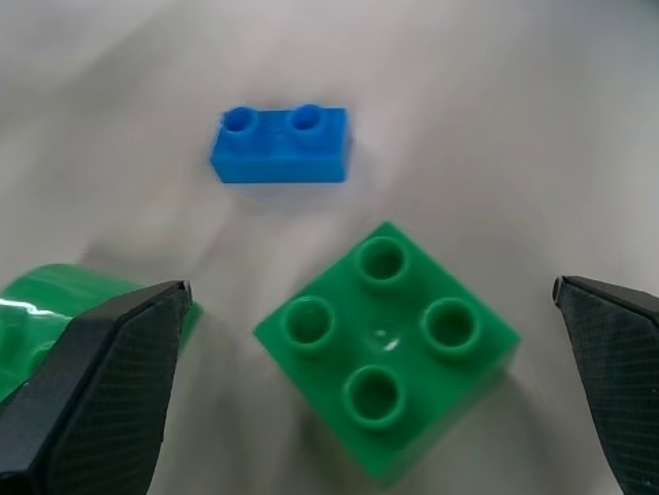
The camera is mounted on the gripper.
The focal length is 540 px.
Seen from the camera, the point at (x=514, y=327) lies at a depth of 99 mm.
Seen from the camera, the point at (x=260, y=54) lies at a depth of 155 mm.
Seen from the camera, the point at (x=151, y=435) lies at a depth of 81 mm.
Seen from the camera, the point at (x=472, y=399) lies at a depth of 89 mm.
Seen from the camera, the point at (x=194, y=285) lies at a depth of 117 mm.
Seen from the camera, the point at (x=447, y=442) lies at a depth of 93 mm.
